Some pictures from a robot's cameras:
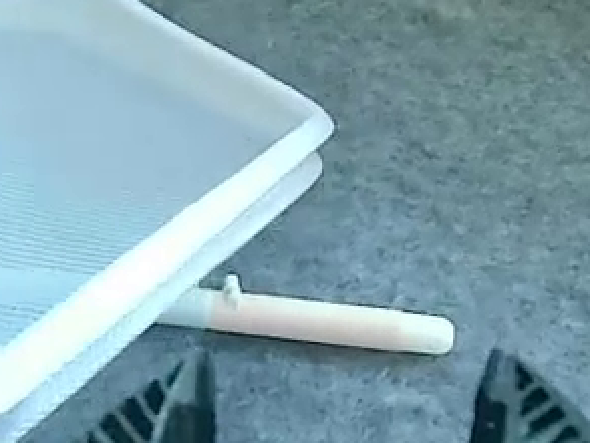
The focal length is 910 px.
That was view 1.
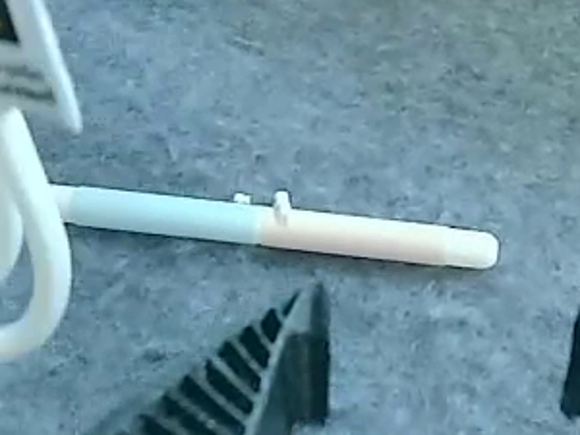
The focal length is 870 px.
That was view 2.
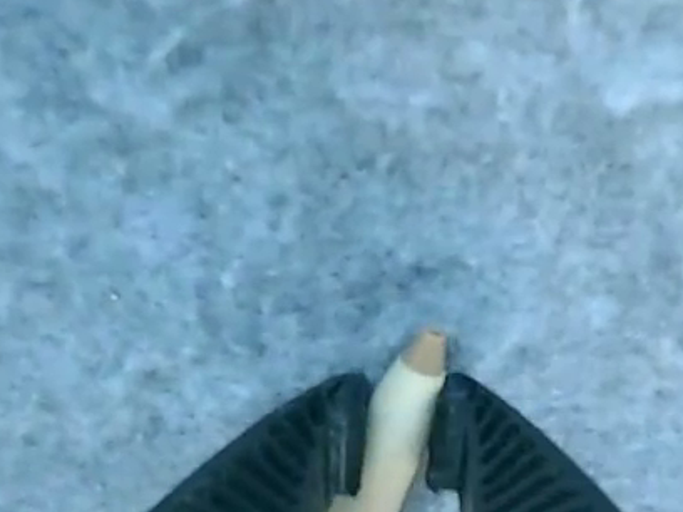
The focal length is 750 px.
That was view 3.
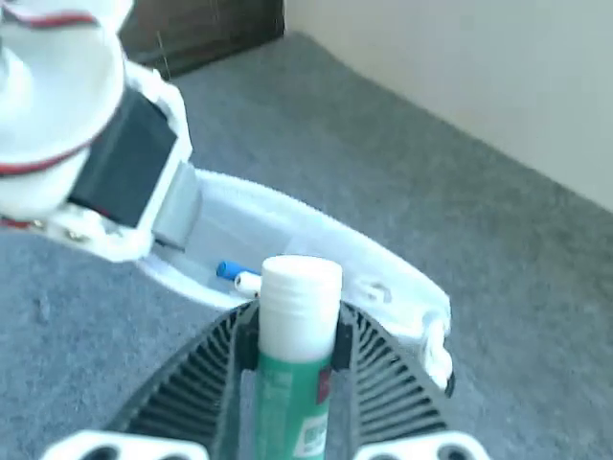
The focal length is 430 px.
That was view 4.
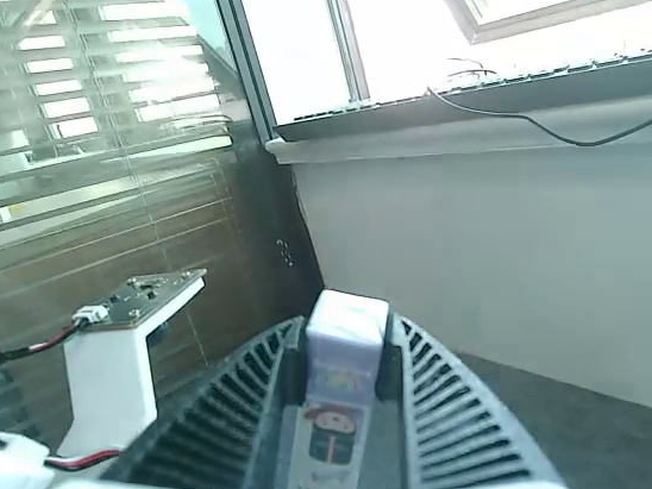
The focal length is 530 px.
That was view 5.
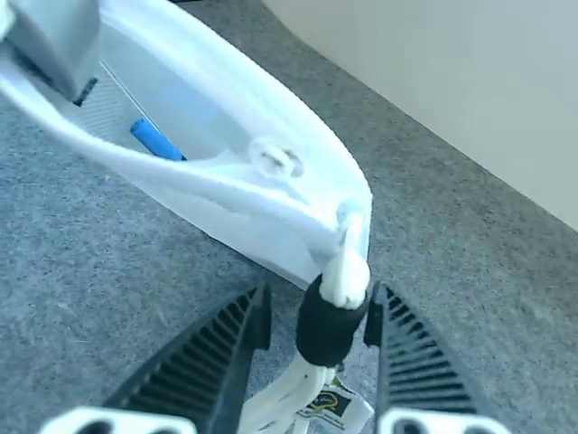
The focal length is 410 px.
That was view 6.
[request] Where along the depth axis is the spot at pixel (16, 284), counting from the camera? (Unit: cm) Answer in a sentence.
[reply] That's 25.0 centimeters.
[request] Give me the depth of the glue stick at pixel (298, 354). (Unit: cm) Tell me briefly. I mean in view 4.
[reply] About 11.1 centimeters from the camera.
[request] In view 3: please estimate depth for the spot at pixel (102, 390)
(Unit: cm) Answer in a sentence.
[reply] The spot at pixel (102, 390) sits about 13.4 centimeters away.
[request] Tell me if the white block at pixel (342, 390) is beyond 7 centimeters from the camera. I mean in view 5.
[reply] yep
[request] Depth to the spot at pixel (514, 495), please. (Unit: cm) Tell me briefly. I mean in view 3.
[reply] Approximately 9.6 centimeters.
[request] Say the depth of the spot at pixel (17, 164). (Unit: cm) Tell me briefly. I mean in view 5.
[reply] 55.1 centimeters, roughly.
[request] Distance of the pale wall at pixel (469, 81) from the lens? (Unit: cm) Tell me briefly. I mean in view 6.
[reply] Depth: 39.9 centimeters.
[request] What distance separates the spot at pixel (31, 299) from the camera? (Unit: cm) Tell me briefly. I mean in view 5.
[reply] Roughly 55.9 centimeters.
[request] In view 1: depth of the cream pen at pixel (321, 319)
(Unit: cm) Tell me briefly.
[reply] 26.5 centimeters from the camera.
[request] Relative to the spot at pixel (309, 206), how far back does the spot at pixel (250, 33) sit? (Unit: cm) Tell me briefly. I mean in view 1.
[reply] Around 6.2 centimeters, I think.
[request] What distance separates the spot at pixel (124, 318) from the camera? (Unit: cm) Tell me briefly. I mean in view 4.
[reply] 34.3 centimeters.
